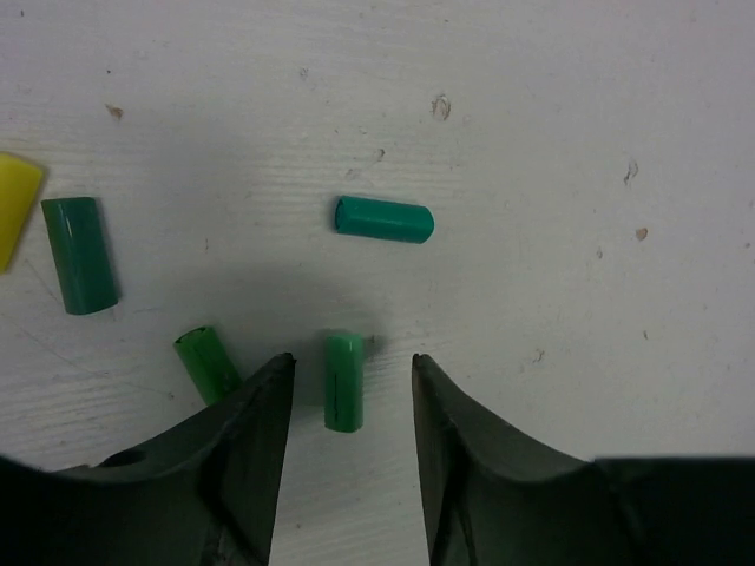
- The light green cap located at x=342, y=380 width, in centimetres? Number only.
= 1.3
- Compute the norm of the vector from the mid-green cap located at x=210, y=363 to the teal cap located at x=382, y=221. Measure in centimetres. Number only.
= 6.8
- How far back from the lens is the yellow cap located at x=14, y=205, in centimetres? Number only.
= 11.5
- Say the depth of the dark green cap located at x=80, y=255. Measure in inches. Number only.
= 4.7
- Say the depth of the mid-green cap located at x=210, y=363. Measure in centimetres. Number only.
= 13.6
